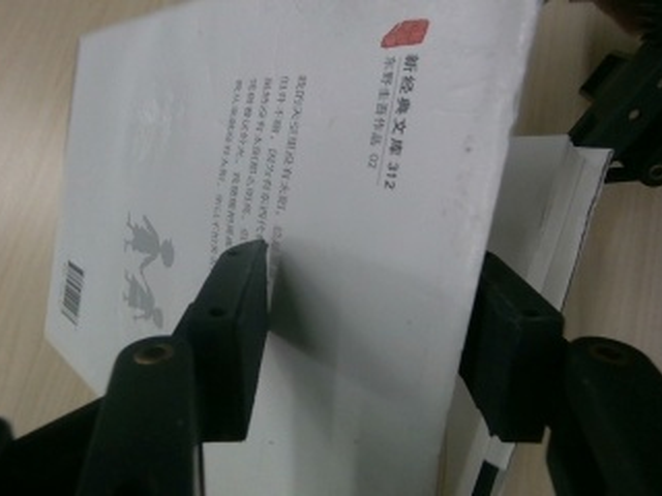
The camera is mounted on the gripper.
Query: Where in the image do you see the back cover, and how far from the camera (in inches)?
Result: x=309, y=156, 4.0 in
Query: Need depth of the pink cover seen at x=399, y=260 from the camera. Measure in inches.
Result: Not visible
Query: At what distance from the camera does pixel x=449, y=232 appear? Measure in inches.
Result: Approximately 3.2 in
